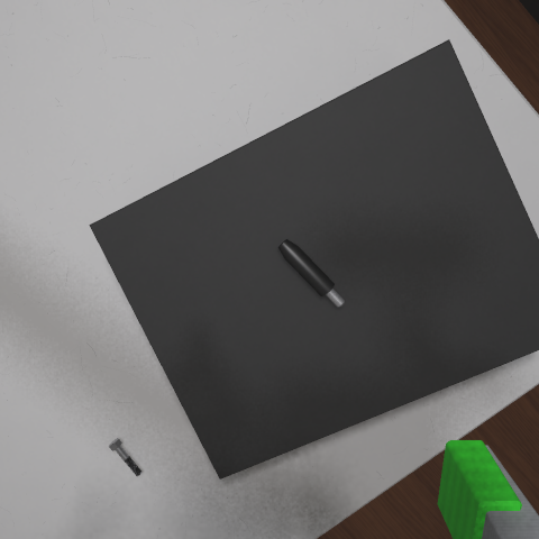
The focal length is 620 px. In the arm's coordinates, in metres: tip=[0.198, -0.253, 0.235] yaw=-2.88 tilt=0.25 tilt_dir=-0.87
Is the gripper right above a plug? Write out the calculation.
Plug: at (310, 272)
Going straight down, the gripper lands at: (251, 270)
Gap right in the picture ≈ 0.032 m
Gap up in the picture ≈ 0.001 m
Picture right, in the arm's axes = (cos(yaw), sin(yaw)) = (cos(-2.88), sin(-2.88)) = (-0.966, -0.259)
Picture up, in the arm's axes = (-sin(yaw), cos(yaw)) = (0.259, -0.966)
Move = gap right × picture right + gap up × picture up = 0.032 × (-0.966, -0.259) + 0.001 × (0.259, -0.966) = (-0.031, -0.009) m
Goal = tip + move = (0.198, -0.253) + (-0.031, -0.009) = (0.167, -0.262) m
Distance to move = √((-0.031)² + (-0.009)²) = 0.032 m
Lined up (within 0.02 m)? 0.032 ≥ 0.02, so no
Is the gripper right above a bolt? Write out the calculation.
Bolt: at (125, 456)
Going straight down, the gripper lands at: (251, 270)
Gap right in the picture ≈ -0.103 m
Gap up in the picture ≈ -0.158 m
Picture right, in the arm's axes = (cos(yaw), sin(yaw)) = (cos(-2.88), sin(-2.88)) = (-0.966, -0.259)
Picture up, in the arm's axes = (-sin(yaw), cos(yaw)) = (0.259, -0.966)
Move = gap right × picture right + gap up × picture up = -0.103 × (-0.966, -0.259) + (-0.158) × (0.259, -0.966) = (0.059, 0.179) m
Goal = tip + move = (0.198, -0.253) + (0.059, 0.179) = (0.257, -0.074) m
Distance to move = √(0.059² + 0.179²) = 0.188 m
Lined up (within 0.02 m)? 0.188 ≥ 0.02, so no
